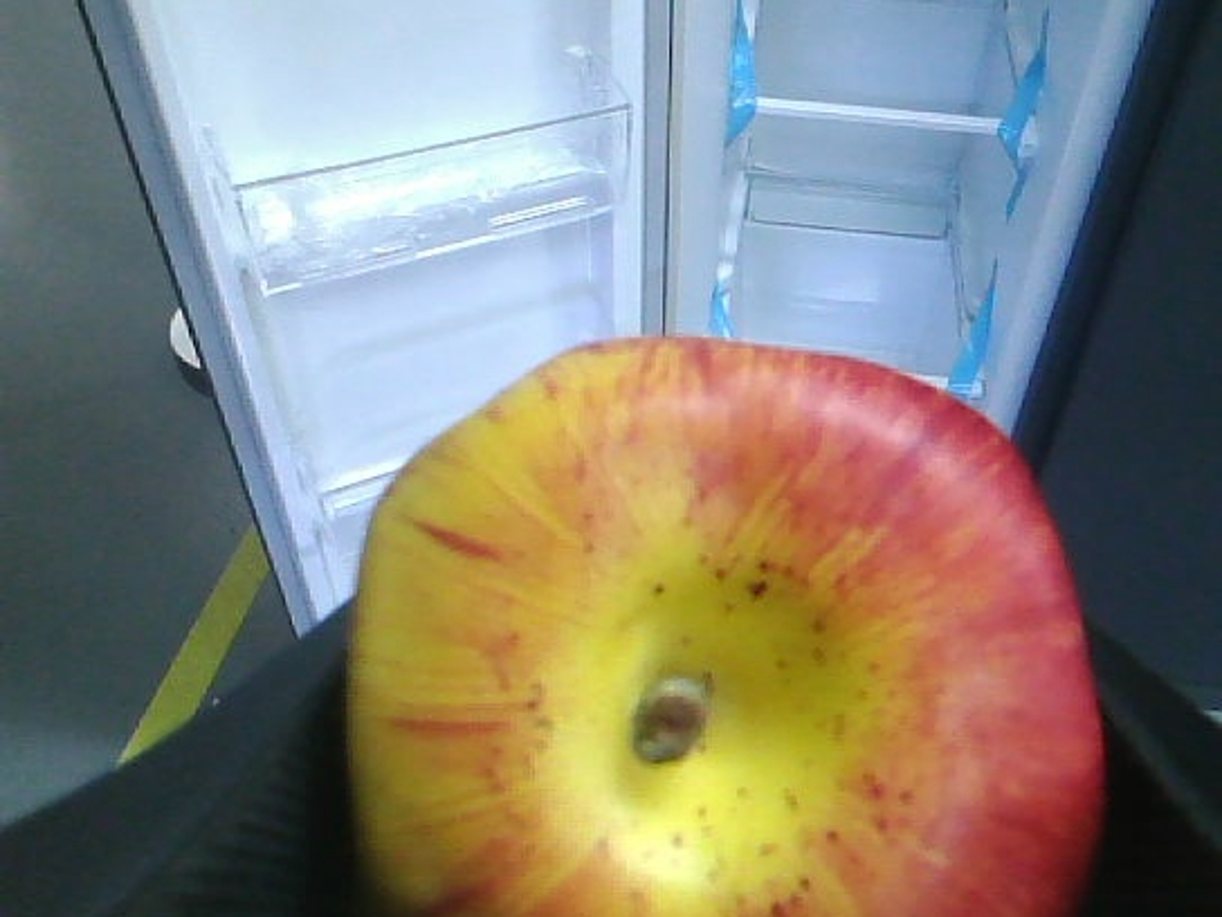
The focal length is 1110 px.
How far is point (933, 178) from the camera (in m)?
1.480
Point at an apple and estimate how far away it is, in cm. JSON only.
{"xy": [722, 679], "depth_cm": 9.5}
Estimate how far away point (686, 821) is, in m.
0.089
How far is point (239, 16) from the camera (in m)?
0.677
